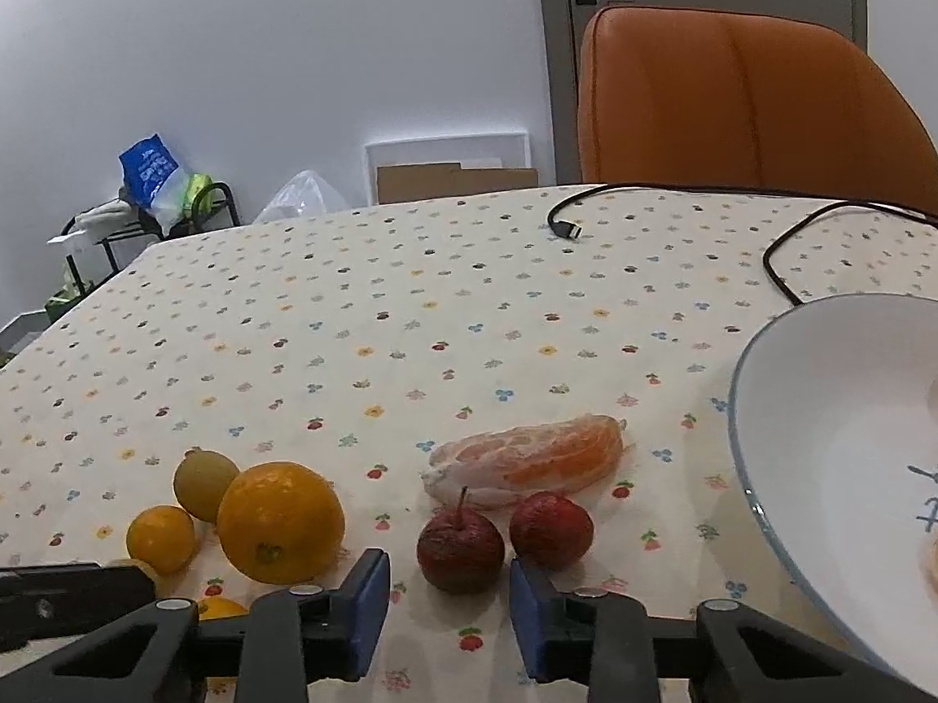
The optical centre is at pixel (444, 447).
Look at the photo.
(1) Roughly where is the peeled citrus portion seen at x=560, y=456 relative to the camera, in centimeters? Use x forward, y right, z down for the axes and give x, y, z.
Solution: [19.6, 3.6, 1.1]
(2) how far is the dark red small apple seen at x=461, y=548 from the camera along each axis (x forward, y right, z down)? give three numbers in centimeters.
Solution: [17.5, 0.4, 3.7]
